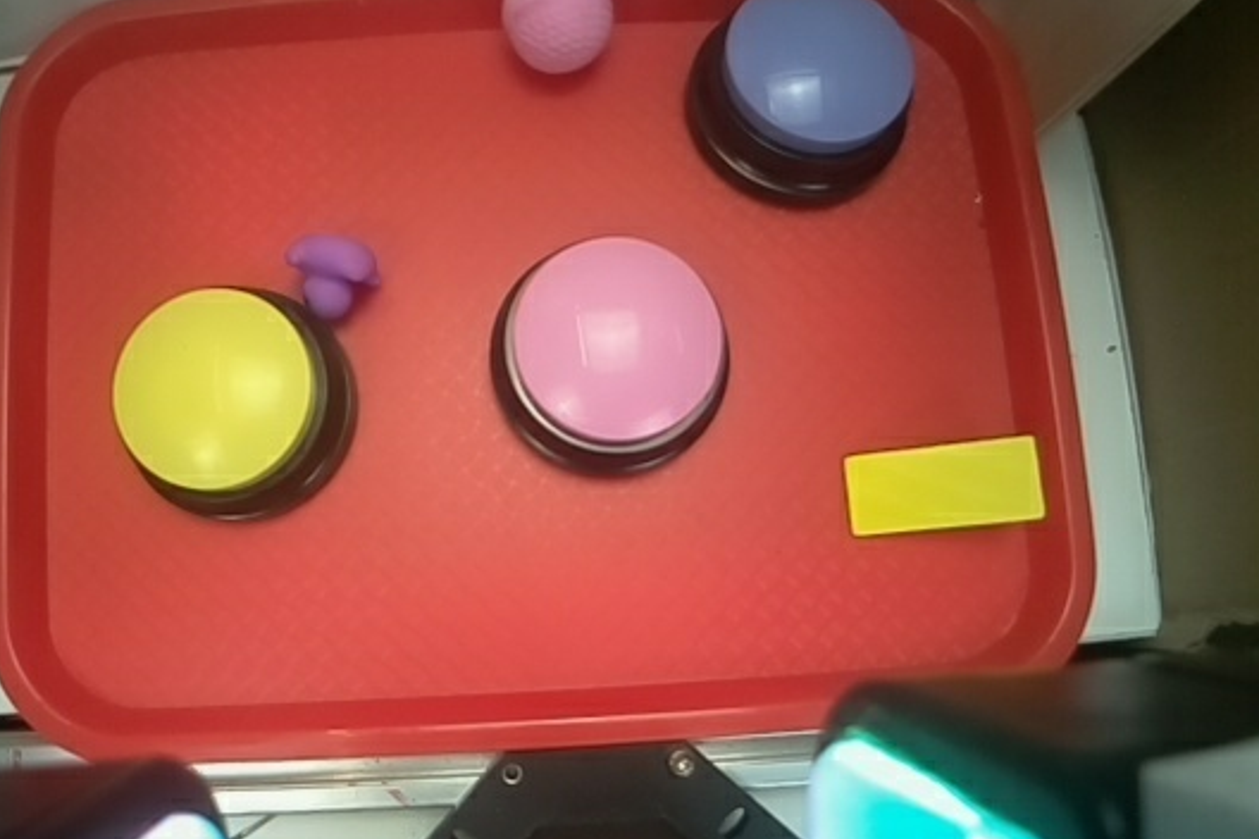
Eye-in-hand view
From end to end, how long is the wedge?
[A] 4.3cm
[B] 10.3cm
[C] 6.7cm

[C] 6.7cm

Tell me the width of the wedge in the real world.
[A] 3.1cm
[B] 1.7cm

[A] 3.1cm

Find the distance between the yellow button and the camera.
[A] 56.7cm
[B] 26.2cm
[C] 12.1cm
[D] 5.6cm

[B] 26.2cm

